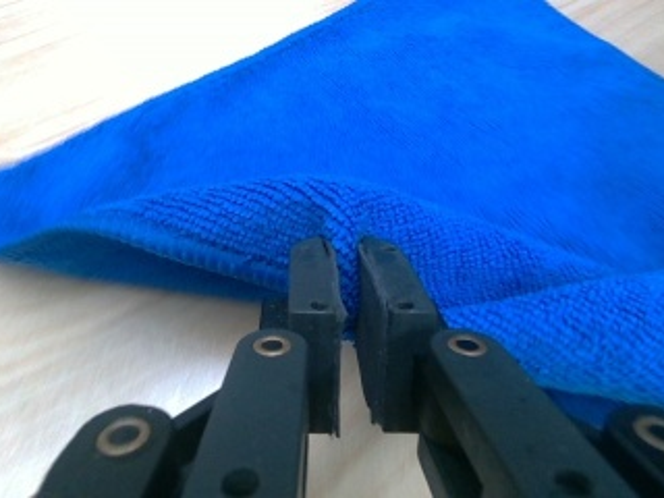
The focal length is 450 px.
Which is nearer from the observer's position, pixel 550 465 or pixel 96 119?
pixel 550 465

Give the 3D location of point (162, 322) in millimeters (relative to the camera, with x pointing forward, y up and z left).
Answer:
(138, -23, 54)

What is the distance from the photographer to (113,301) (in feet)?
0.454

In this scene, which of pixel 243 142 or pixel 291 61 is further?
pixel 291 61

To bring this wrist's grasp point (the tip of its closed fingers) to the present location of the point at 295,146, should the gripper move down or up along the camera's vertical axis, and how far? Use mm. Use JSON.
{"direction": "up", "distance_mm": 48}

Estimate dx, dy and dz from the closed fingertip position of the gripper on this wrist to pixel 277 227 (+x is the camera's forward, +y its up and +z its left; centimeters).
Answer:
(0.1, 1.3, 1.4)

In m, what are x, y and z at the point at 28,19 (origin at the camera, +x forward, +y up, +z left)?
(0.198, 0.107, 0.142)

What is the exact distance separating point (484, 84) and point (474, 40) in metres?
0.032

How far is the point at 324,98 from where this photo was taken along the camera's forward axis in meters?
0.192

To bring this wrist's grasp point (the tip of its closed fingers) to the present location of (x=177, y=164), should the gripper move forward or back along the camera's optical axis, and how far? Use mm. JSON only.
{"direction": "forward", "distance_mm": 49}

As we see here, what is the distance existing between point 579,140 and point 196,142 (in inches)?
6.46

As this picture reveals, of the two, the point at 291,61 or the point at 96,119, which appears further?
the point at 291,61

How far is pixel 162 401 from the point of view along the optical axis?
0.127m

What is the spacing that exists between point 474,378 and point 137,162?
14.1cm

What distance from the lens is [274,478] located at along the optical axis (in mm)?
48

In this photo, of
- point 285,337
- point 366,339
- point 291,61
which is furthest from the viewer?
point 291,61

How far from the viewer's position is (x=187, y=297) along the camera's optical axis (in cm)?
14.1

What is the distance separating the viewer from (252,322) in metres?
0.135

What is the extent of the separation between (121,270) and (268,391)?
9.6 cm

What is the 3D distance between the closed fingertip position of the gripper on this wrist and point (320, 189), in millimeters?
24

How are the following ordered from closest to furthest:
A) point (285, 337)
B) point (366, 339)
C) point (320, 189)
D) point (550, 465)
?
1. point (550, 465)
2. point (285, 337)
3. point (366, 339)
4. point (320, 189)

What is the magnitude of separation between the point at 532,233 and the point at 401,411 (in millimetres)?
117

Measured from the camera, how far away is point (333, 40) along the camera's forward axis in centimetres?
21.3

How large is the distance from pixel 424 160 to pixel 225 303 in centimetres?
9.9

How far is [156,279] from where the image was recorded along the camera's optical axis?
0.138 meters

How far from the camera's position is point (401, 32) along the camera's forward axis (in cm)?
22.4

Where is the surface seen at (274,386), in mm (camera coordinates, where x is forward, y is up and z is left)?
(62, -19, 8)
